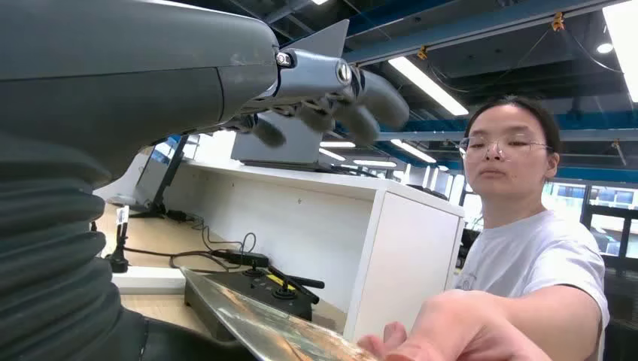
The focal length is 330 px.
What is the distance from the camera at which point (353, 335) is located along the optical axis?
0.416 meters
